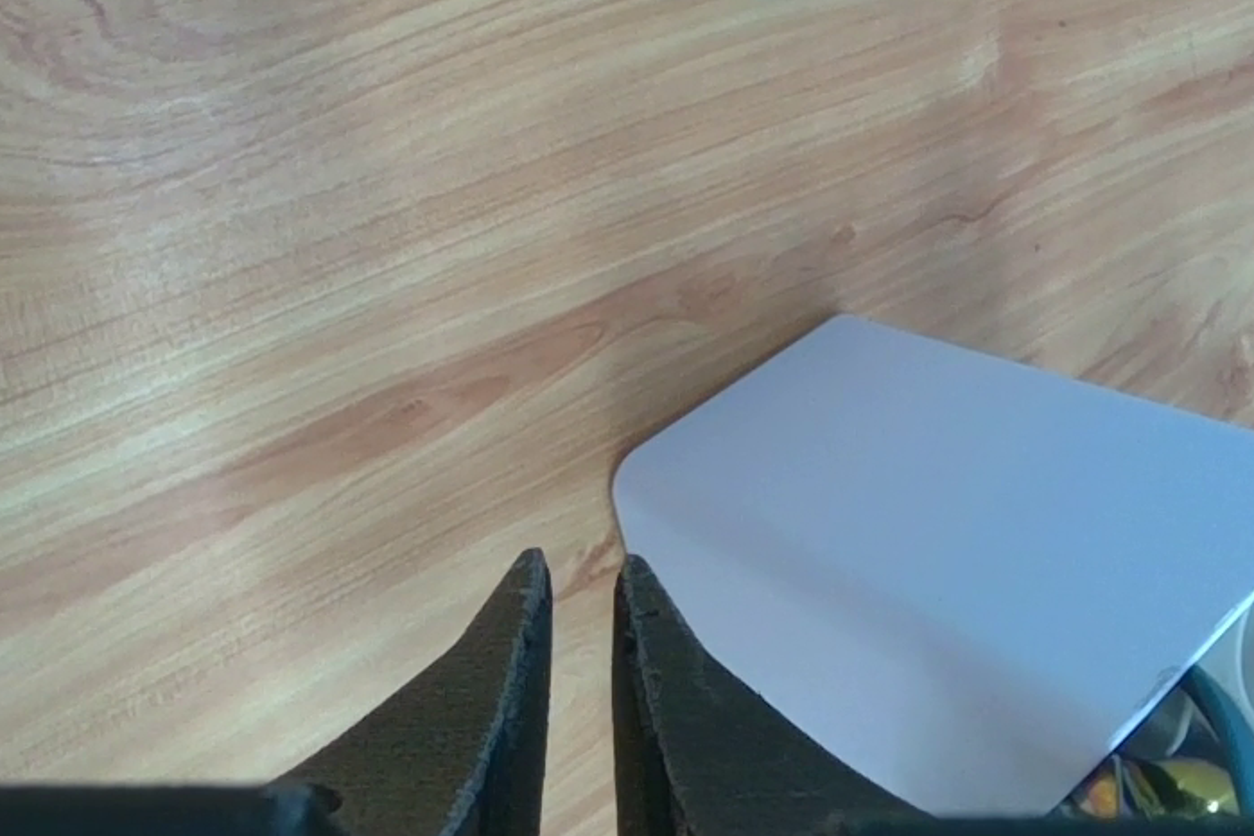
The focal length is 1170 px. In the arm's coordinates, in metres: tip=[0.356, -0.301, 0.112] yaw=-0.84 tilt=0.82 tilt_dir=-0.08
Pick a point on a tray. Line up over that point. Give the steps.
Tray: pixel (958, 557)
Spot straight below the gripper: (264, 385)
Offset right in the picture ≈ 0.106 m
Offset up in the picture ≈ -0.033 m
Picture right, in the arm's axes = (cos(yaw), sin(yaw)) = (cos(-0.84), sin(-0.84)) = (0.667, -0.745)
Picture up, in the arm's axes = (-sin(yaw), cos(yaw)) = (0.745, 0.667)
Move = offset right · picture right + offset up · picture up = 0.106 · (0.667, -0.745) + (-0.033) · (0.745, 0.667) = (0.046, -0.101) m
Target = tip + move = (0.356, -0.301) + (0.046, -0.101) = (0.402, -0.402) m
Distance to move = √(0.046² + (-0.101)²) = 0.111 m
Lined up before moving (within 0.02 m)? 0.111 ≥ 0.02, so no
